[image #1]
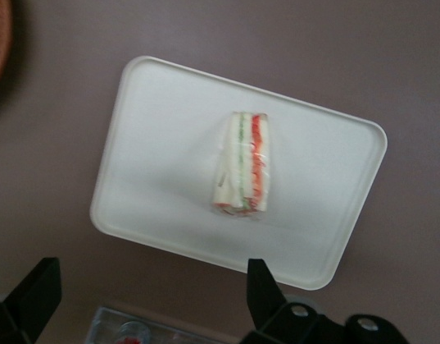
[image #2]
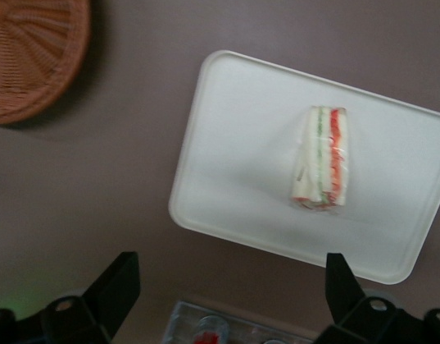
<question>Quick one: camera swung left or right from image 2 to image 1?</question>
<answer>right</answer>
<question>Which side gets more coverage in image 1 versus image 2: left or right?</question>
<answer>right</answer>
